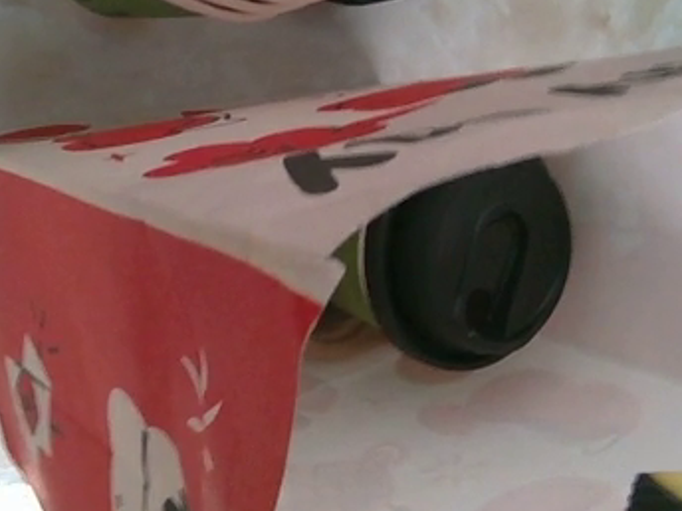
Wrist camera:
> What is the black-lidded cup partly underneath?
A printed paper or card flap
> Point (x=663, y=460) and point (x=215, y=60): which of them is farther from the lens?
Point (x=215, y=60)
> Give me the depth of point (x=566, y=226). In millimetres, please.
293 mm
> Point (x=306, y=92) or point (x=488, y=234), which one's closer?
Point (x=488, y=234)
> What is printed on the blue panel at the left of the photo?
The panel at the left is red, not blue, and it has white and dark drawings on it.
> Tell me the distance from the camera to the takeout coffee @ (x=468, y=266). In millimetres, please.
268 mm
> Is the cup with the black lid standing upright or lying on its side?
Lying on its side
